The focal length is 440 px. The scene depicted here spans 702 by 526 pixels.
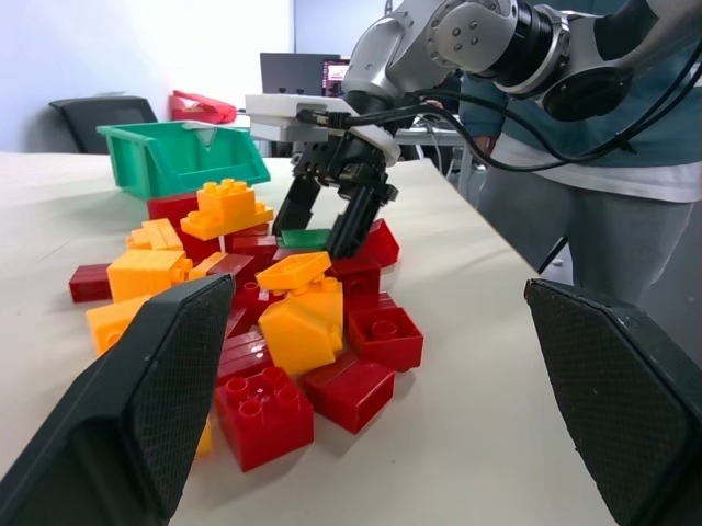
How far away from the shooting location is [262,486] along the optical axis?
178 millimetres

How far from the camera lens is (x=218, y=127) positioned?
0.631 metres

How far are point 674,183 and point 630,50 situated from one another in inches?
22.17

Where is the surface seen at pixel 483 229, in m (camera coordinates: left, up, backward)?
(-0.186, 0.048, -0.609)

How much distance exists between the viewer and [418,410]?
0.224 m

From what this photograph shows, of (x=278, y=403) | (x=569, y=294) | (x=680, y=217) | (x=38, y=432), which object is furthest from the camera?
(x=680, y=217)

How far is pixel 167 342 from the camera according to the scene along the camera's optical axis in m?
0.067

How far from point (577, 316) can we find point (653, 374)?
0.064 feet

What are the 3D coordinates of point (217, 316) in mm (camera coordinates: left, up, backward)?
(28, -11, -92)

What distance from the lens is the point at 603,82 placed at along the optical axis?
0.319 metres

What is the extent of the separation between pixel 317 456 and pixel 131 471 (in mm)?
144

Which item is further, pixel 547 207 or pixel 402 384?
pixel 547 207

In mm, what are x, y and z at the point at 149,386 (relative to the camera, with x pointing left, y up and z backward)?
(29, -18, -62)

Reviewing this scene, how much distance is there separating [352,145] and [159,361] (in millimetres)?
258

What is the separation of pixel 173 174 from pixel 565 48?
0.401 metres

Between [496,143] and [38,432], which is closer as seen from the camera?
[38,432]

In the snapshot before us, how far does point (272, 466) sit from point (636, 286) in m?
0.887

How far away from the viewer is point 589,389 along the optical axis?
0.252 ft

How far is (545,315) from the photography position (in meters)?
0.095

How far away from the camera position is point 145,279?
25.2 cm

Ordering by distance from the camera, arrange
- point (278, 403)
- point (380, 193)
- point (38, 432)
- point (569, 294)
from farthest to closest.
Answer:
point (380, 193) → point (278, 403) → point (569, 294) → point (38, 432)

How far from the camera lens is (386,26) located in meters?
0.323

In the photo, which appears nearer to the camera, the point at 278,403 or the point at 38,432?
the point at 38,432
